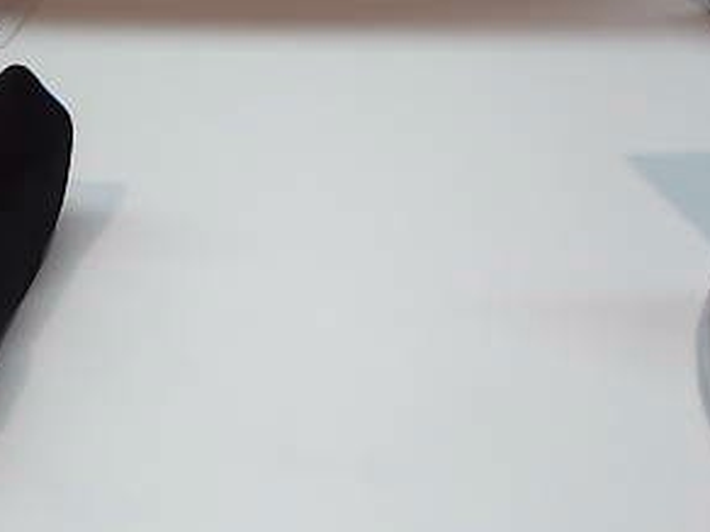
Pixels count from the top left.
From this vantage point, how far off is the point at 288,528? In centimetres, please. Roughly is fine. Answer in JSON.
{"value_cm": 30}
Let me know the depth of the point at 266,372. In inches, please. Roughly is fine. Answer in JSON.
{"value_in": 14}
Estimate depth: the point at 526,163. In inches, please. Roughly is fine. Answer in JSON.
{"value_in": 20}
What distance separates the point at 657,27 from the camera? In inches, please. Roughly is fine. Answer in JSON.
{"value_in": 27}
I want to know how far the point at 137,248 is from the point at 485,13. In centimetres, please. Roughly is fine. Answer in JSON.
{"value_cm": 34}
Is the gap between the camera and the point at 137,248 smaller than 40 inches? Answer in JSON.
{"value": true}
